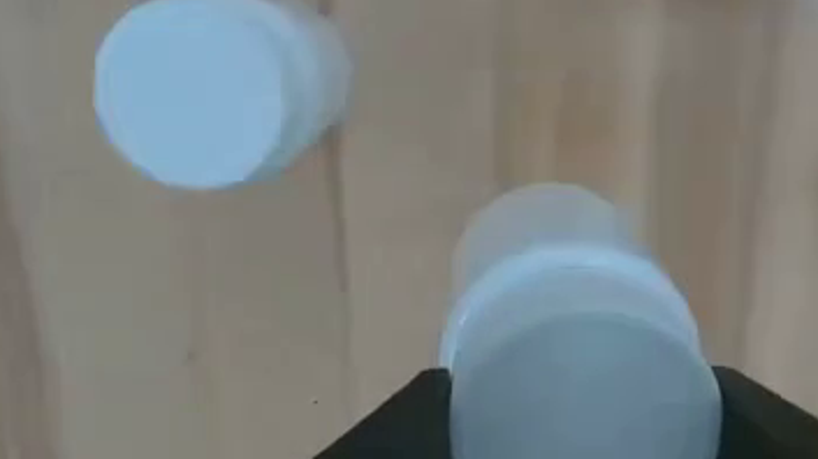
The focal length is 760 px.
Q: What is the current distance between the fingertips and the pill bottle, in millimeters?
A: about 14 mm
